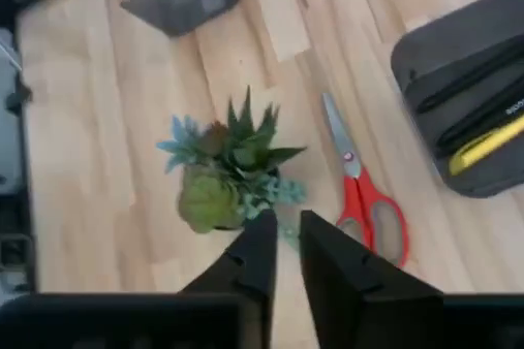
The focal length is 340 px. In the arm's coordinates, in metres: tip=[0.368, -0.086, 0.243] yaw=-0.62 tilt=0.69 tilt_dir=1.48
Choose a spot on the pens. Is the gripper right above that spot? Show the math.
Pens: pixel (516, 122)
Spot straight below the gripper: (365, 236)
Error right in the picture: about 0.133 m
Error up in the picture: about 0.096 m
Picture right, in the arm's axes = (cos(yaw), sin(yaw)) = (cos(-0.62), sin(-0.62)) = (0.814, -0.581)
Picture up, in the arm's axes = (-sin(yaw), cos(yaw)) = (0.581, 0.814)
Move = error right * picture right + error up * picture up = 0.133 * (0.814, -0.581) + 0.096 * (0.581, 0.814) = (0.164, 0.001) m
Target = tip + move = (0.368, -0.086) + (0.164, 0.001) = (0.532, -0.085) m
Length of the move = sqrt(0.164^2 + 0.001^2) = 0.164 m
Lined up (within 0.02 m)? 0.164 >= 0.02, so no
